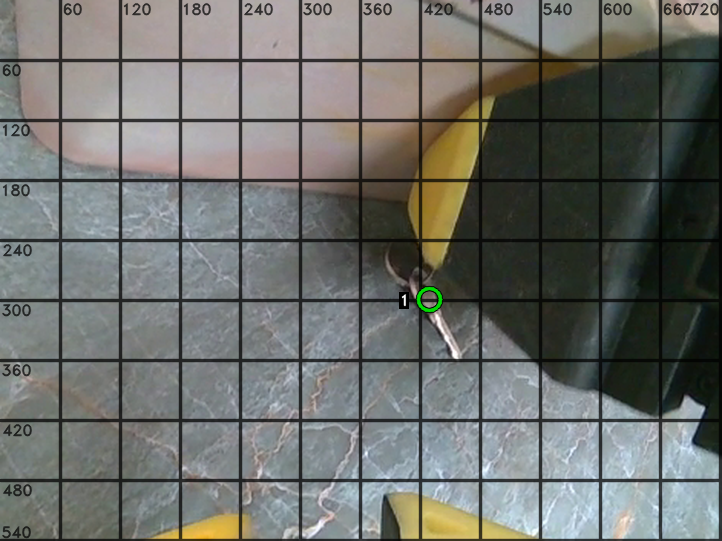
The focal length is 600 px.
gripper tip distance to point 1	0.099 m
